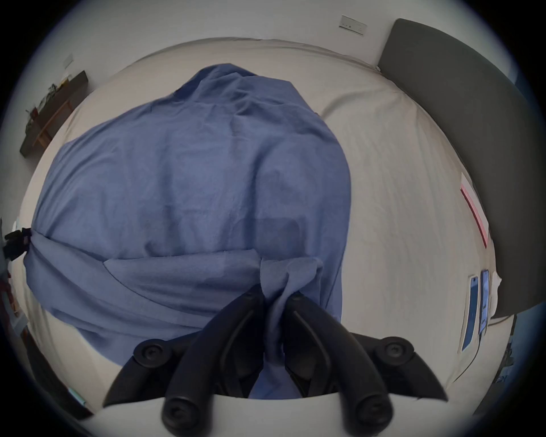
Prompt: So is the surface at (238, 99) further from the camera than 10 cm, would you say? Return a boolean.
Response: True

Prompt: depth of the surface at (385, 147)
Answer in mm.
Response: ~195 mm.

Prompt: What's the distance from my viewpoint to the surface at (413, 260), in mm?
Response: ~130 mm.

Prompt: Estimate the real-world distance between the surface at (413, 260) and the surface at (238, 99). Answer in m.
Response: ~0.298 m.

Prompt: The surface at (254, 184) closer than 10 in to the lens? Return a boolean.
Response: True

